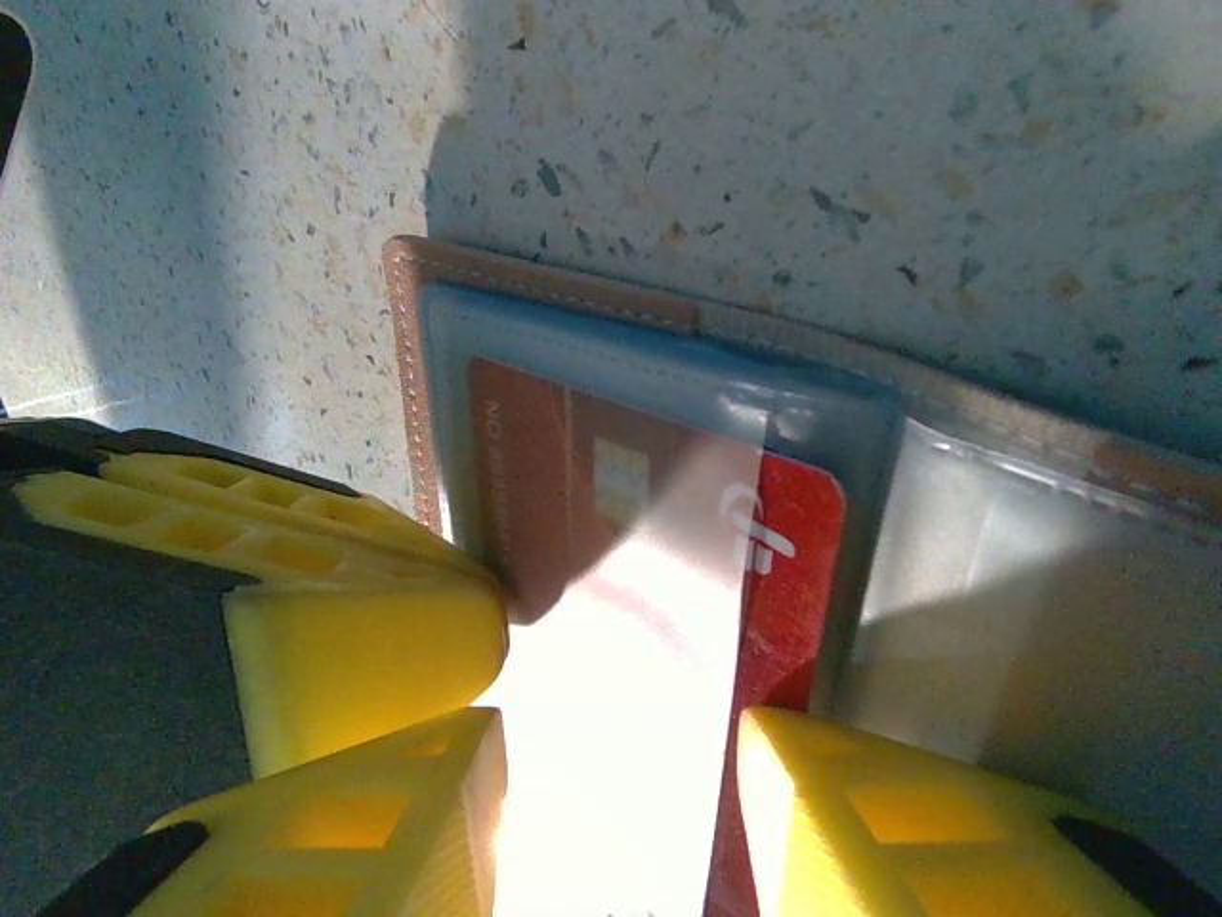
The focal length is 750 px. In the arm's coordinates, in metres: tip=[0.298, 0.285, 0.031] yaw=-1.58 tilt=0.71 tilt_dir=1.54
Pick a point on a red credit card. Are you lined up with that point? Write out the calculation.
Red credit card: pixel (575, 501)
Going straight down, the gripper lands at: (674, 699)
Error right in the image ≈ -0.017 m
Error up in the image ≈ 0.025 m
Image right, in the arm's axes = (cos(yaw), sin(yaw)) = (cos(-1.58), sin(-1.58)) = (-0.009, -1.000)
Image up, in the arm's axes = (-sin(yaw), cos(yaw)) = (1.000, -0.009)
Move = error right × image right + error up × image up = -0.017 × (-0.009, -1.000) + 0.025 × (1.000, -0.009) = (0.025, 0.017) m
Target = tip + move = (0.298, 0.285) + (0.025, 0.017) = (0.323, 0.302) m
Length of the move = √(0.025² + 0.017²) = 0.030 m
Lined up (within 0.02 m)? 0.030 ≥ 0.02, so no
